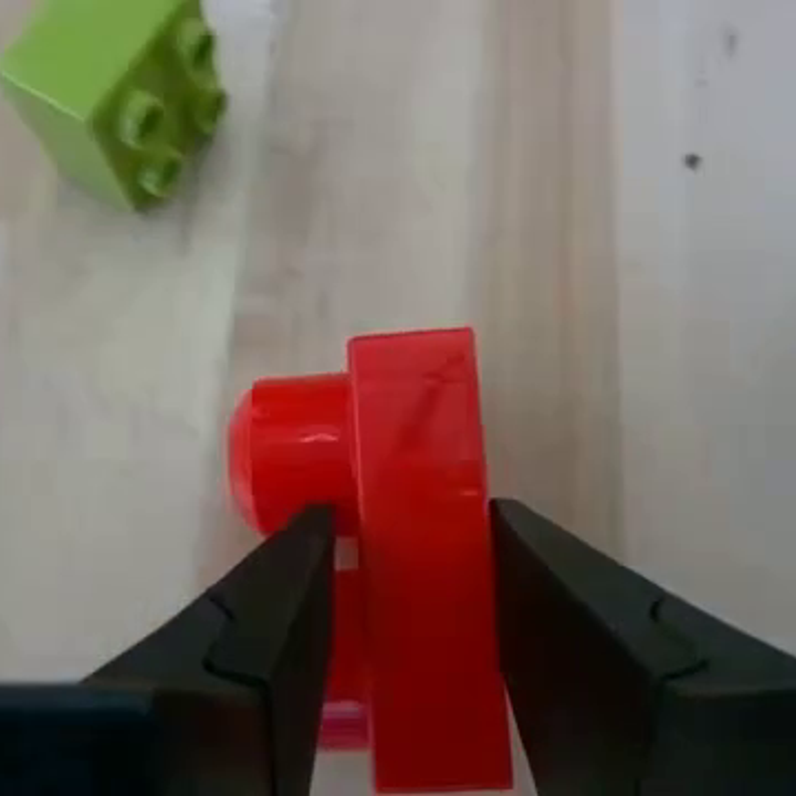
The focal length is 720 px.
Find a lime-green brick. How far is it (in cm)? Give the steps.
Location: (107, 69)
Opposite edges: (14, 105), (224, 105)
Size in the image = 224 − 14 = 210 px
Real size ≈ 3.4 cm
Depth = focal length × real size / size in the image = 720 × 3.4 / 210 = 11.7 cm
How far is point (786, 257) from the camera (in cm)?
12.2
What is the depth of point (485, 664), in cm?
9.4
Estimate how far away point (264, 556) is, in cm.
8.5
